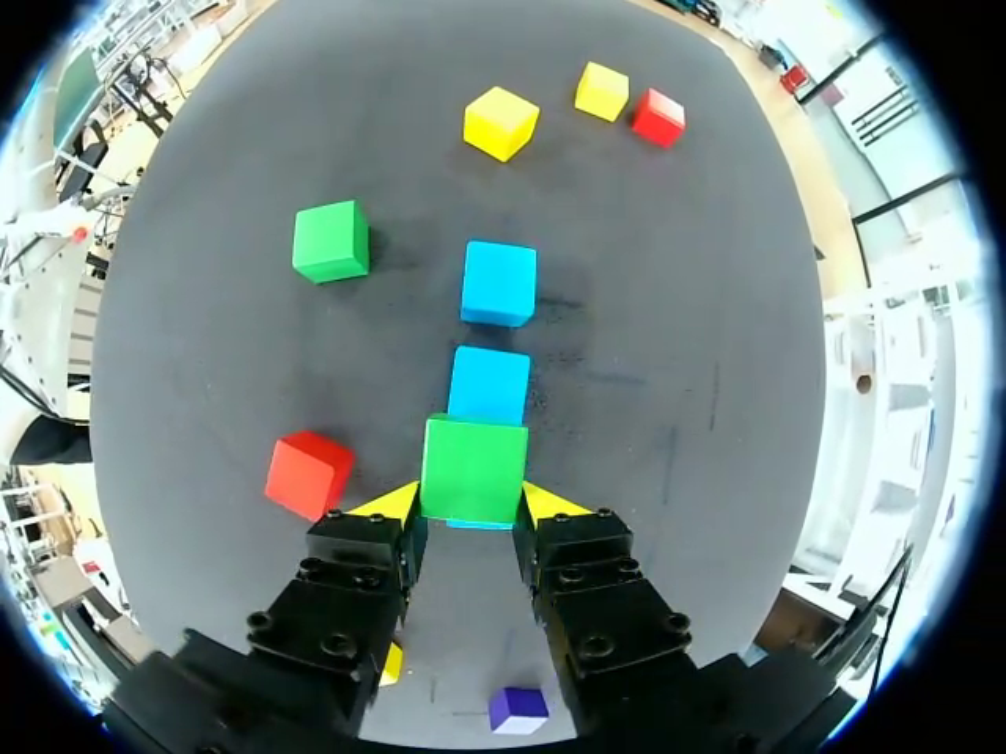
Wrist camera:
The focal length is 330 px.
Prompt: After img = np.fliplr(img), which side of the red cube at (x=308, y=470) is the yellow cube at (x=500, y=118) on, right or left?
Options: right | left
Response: left

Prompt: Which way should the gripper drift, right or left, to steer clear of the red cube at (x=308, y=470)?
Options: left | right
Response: right

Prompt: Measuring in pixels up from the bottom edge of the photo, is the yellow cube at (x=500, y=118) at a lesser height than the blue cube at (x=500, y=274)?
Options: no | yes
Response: no

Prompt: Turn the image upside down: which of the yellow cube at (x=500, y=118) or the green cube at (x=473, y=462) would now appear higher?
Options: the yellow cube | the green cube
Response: the green cube

